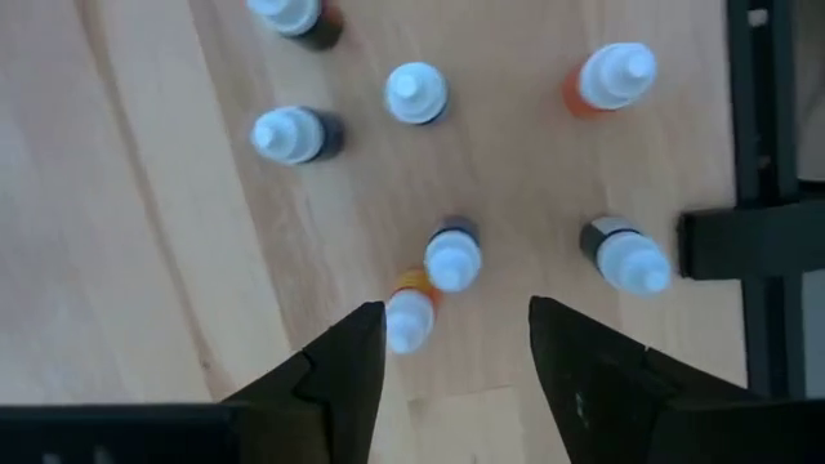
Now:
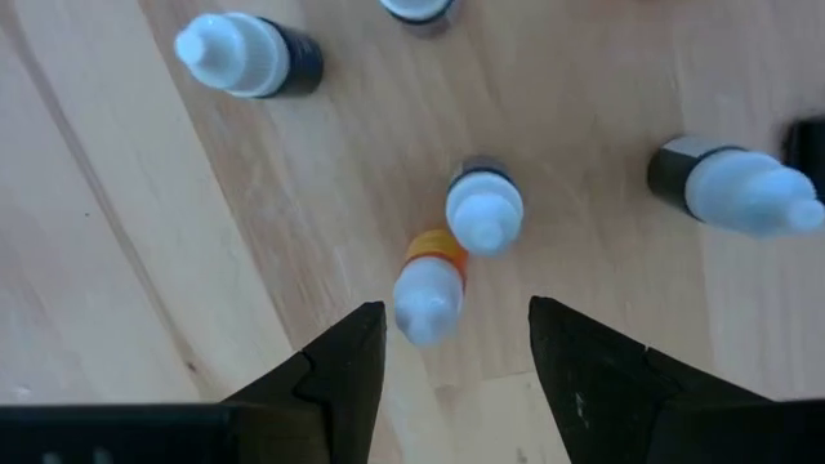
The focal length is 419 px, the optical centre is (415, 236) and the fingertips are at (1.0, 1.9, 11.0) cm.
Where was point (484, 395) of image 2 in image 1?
[447, 409]
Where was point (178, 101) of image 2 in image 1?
[229, 156]
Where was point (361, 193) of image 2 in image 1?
[362, 236]
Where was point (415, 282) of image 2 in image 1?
[399, 308]
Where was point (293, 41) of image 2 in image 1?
[327, 125]
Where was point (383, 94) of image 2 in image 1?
[388, 165]
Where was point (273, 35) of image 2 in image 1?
[316, 123]
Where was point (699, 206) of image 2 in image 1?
[604, 269]
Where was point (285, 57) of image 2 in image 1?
[321, 137]
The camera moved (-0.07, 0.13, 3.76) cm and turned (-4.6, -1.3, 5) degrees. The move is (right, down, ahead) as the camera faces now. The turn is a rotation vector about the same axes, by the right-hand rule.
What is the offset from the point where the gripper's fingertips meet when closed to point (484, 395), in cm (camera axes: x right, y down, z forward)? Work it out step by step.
Match in image 1: (447, 409)
Lens distortion: small
With the camera's turn undone = (447, 409) rotated by (4.6, 1.3, -5) degrees = (469, 367)
Disparity in y = 367 - 395 = -28 px
Pixels from centre = 367 - 236 = 131 px
Depth = (focal length * move down - pixels from centre * move ahead) / disparity = (419 * 0.13 - 131 * 3.76) / (-28) = (54.47 - 492.56) / (-28) = -438.09 / (-28) = 15.6 cm
Right of the camera = (x - centre x) * depth / focal length = (484 - 415) * 15.6 / 419 = 2.6 cm
Down from the camera = (y - centre y) * depth / focal length = (395 - 236) * 15.6 / 419 = 5.9 cm
From the fingertips = (right, down, depth) - fingertips = (2.6, 5.9, 15.6) - (1.0, 1.9, 11.0) = (1.6, 4.0, 4.6) cm
If I closed now, would that point be between the fingertips? no
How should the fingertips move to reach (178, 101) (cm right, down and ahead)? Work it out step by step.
Match in image 1: (229, 156)
Lens distortion: small
With the camera's turn undone = (229, 156) rotated by (4.6, 1.3, -5) degrees = (229, 138)
Disparity in x = 229 - 178 = 51 px
Pixels from centre = 229 - 415 = -186 px
Depth = (focal length * move right - pixels from centre * move ahead) / disparity = (419 * (-0.07) - (-186) * 3.76) / 51 = (-29.33 - (-699.36)) / 51 = 670.03 / 51 = 13.1 cm
Right of the camera = (x - centre x) * depth / focal length = (178 - 415) * 13.1 / 419 = -7.4 cm
Down from the camera = (y - centre y) * depth / focal length = (101 - 236) * 13.1 / 419 = -4.2 cm
From the fingertips = (right, down, depth) - fingertips = (-7.4, -4.2, 13.1) - (1.0, 1.9, 11.0) = (-8.4, -6.1, 2.1) cm
If I closed now, would that point be between the fingertips? no
